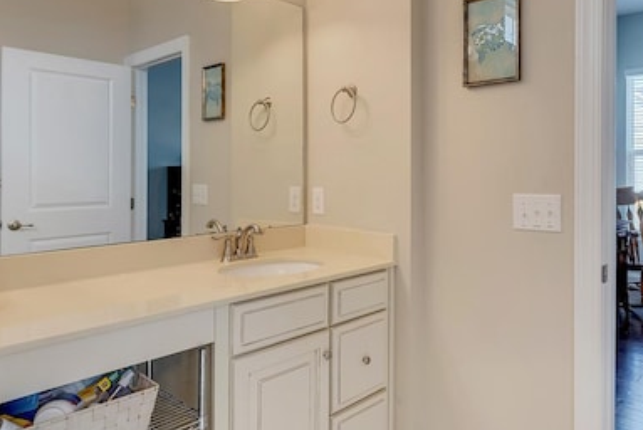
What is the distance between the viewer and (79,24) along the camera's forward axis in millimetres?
1686

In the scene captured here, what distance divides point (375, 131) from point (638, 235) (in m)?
3.46

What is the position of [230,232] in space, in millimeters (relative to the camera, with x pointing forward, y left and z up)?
(2042, 345, -62)

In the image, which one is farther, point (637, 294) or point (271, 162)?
point (637, 294)

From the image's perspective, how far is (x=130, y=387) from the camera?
138 cm

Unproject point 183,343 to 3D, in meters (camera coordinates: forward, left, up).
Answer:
(1.35, 0.34, -0.32)

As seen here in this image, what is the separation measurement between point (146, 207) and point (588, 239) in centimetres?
151

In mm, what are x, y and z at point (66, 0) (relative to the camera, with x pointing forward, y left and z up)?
(1649, 798, 692)

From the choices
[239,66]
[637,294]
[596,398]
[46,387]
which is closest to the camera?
[46,387]

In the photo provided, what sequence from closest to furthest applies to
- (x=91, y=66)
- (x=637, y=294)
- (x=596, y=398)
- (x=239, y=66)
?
(x=596, y=398)
(x=91, y=66)
(x=239, y=66)
(x=637, y=294)

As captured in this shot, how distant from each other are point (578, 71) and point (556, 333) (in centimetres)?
86

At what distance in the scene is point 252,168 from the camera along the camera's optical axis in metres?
2.14

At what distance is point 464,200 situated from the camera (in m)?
1.78

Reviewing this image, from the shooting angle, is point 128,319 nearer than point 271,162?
Yes

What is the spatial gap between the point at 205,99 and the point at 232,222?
0.51m

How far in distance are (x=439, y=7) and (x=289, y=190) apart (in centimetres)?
102

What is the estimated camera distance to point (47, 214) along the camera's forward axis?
1670 millimetres

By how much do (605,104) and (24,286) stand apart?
1.83 m

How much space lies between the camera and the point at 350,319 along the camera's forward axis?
1.75m

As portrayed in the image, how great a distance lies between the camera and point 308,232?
2262 millimetres

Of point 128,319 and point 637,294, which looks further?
point 637,294

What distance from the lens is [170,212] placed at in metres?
1.92

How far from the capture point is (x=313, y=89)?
221 cm
